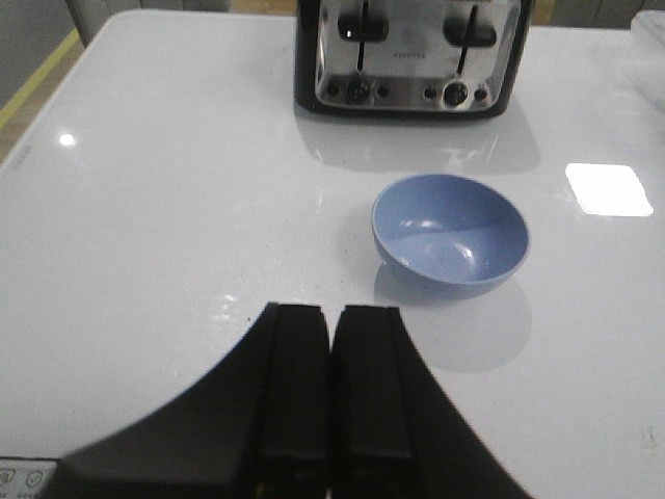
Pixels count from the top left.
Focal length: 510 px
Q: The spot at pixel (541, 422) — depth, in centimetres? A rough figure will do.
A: 37 centimetres.
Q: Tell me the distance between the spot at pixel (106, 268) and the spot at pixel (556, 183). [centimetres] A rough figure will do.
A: Around 47 centimetres.
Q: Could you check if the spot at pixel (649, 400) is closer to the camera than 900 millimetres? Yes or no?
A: Yes.
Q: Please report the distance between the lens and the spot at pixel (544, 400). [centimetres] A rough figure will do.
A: Approximately 38 centimetres.
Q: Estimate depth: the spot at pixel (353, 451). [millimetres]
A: 72 millimetres or so.
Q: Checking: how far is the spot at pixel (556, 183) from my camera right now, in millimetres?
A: It's 565 millimetres away.
